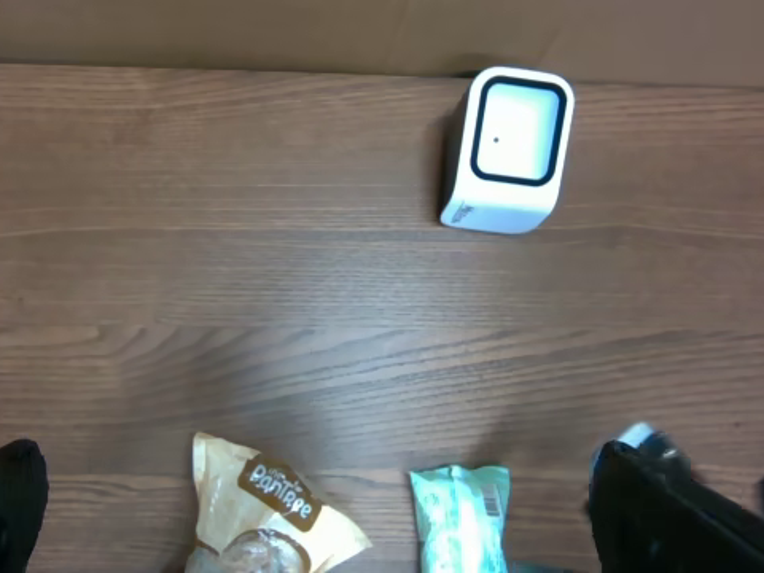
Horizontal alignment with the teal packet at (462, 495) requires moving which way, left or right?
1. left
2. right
2

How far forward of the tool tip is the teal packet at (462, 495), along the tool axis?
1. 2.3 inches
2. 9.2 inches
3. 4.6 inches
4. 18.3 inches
2

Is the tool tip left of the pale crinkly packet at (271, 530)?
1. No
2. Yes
1

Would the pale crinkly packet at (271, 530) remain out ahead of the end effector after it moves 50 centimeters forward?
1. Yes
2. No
2

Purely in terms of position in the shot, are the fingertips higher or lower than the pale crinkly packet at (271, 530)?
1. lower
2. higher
2

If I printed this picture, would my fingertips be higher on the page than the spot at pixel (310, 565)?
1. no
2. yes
2

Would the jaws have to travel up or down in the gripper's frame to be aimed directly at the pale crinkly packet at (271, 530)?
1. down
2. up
1

